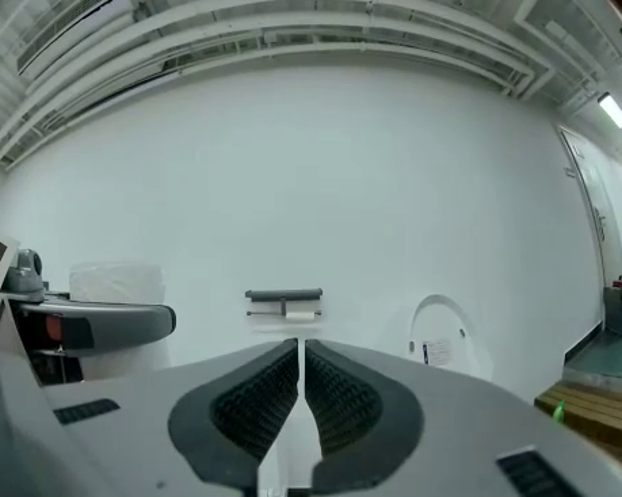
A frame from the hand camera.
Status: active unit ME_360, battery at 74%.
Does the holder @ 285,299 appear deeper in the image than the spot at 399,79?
no

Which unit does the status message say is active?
ME_360

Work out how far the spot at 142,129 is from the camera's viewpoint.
The z-distance from the camera to the spot at 142,129 is 0.968 meters.

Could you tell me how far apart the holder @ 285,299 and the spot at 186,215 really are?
The distance from the holder @ 285,299 to the spot at 186,215 is 0.619 meters.

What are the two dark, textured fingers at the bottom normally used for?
Gripping and picking up objects

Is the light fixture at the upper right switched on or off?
Switched on

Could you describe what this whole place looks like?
It is an indoor space with a big, mostly bare white wall and pale pipes running along the ceiling, all curved by a wide-angle lens. A dark bar with a white roll sits low in the middle, with a rounded white object bearing a label to its right and a grey, rounded device to its left. Two dark gripper fingers with textured pads fill the bottom of the view.

